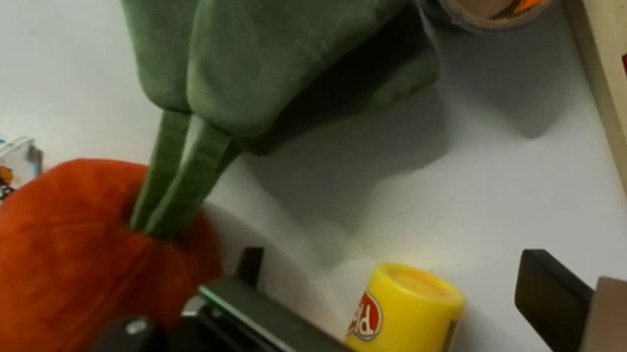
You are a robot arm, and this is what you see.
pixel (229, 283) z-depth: 11.8 cm
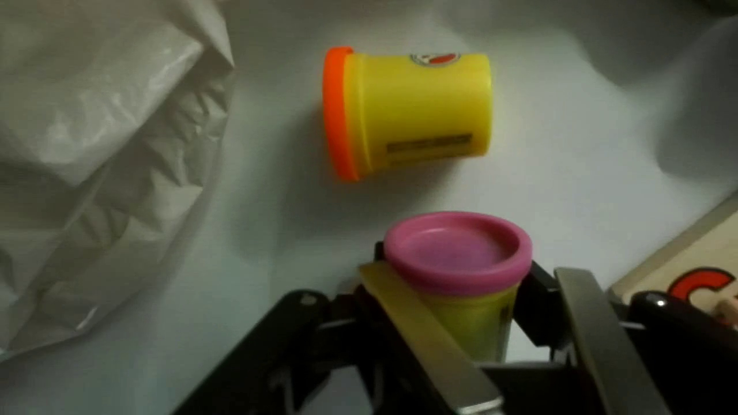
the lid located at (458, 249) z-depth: 14.6 cm
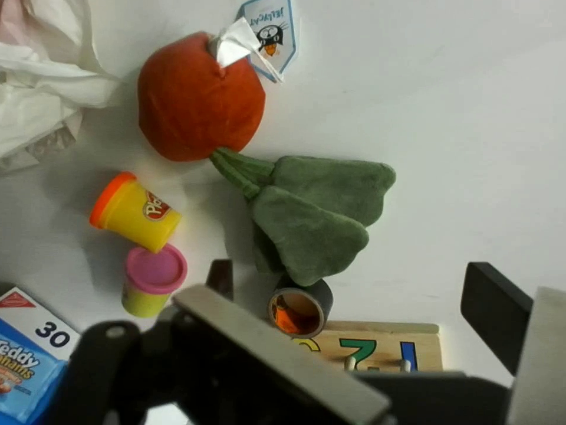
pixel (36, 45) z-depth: 31.8 cm
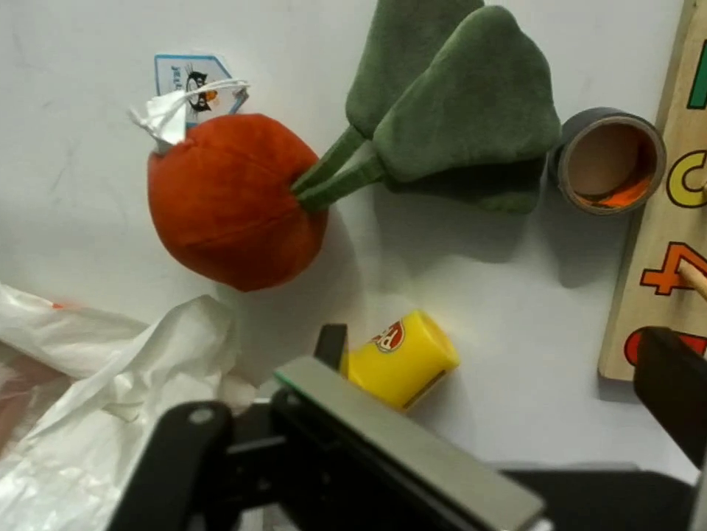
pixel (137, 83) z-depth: 27.8 cm
